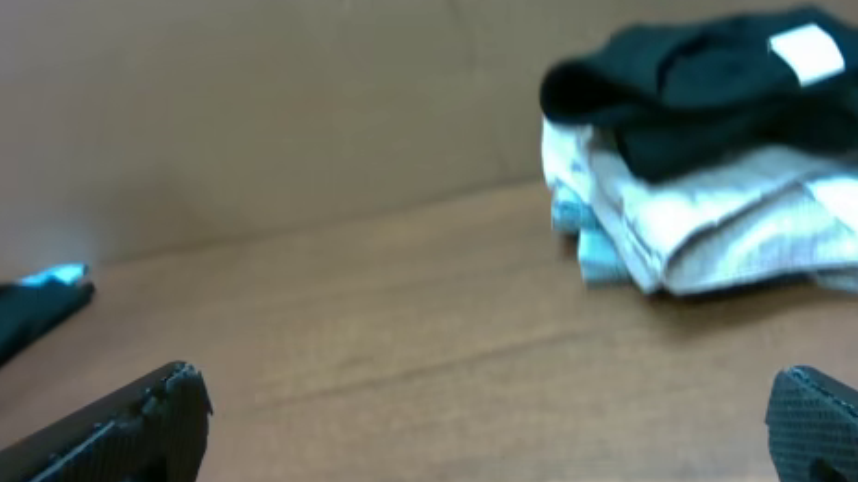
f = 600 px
Query: Width across the white label located at x=807, y=48, please. (Unit: meters)
Result: 0.030 m.
Query: So how far away from us is the black garment located at x=686, y=87 in this picture in meters?
Result: 0.353 m.
Query: How much distance separates the camera from the white label located at x=807, y=48 in meters?
Result: 0.340 m.
Query: distance from the black garment located at x=686, y=87 to the white label located at x=807, y=48 in meters?
Result: 0.069 m.
